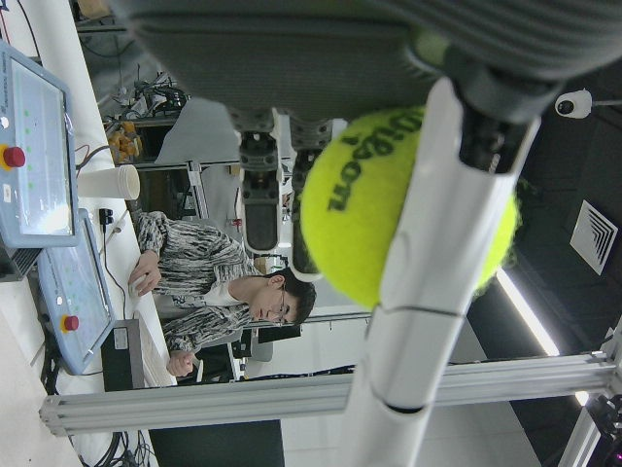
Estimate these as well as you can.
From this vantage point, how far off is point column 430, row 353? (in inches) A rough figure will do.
The camera is 4 in from point column 430, row 353.

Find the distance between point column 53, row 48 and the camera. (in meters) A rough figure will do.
Looks like 0.96 m.

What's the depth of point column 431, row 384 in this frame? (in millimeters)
Close to 106 mm.

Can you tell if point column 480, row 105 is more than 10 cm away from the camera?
no

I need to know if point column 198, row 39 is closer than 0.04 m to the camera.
no

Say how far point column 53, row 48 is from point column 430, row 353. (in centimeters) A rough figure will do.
Straight line: 112 cm.

